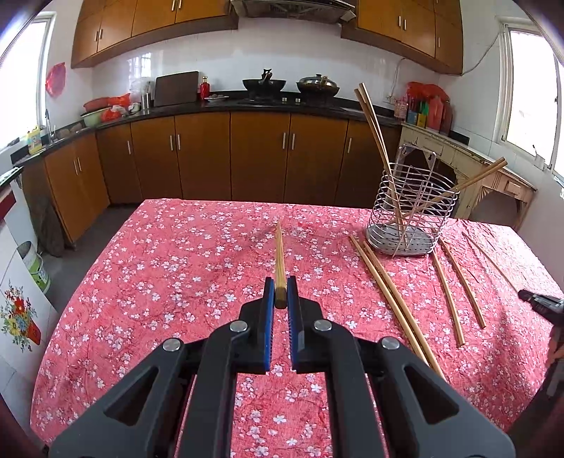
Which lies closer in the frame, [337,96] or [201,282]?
[201,282]

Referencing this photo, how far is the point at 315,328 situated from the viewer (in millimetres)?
77

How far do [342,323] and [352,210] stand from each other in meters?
0.27

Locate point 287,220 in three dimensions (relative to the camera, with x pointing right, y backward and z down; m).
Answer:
(0.010, -0.378, -0.014)

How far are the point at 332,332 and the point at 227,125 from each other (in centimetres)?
136.7

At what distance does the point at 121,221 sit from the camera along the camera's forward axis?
1.30 meters

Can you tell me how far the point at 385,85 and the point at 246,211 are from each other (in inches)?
77.64

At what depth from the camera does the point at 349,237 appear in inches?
13.88

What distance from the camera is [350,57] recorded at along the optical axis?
1.36m

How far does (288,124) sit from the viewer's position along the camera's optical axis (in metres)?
1.23

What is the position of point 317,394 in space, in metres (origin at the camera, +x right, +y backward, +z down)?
(0.032, -0.152, 0.149)

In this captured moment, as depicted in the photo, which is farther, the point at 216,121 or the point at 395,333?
the point at 216,121

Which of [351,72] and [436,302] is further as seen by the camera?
[351,72]

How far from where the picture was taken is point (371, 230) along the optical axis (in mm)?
355

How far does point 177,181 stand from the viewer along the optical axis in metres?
1.40

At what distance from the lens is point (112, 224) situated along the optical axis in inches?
49.13

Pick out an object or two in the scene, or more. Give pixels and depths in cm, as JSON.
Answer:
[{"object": "red floral tablecloth", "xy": [169, 267], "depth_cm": 26.3}]

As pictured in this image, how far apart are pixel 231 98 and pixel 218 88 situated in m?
0.16
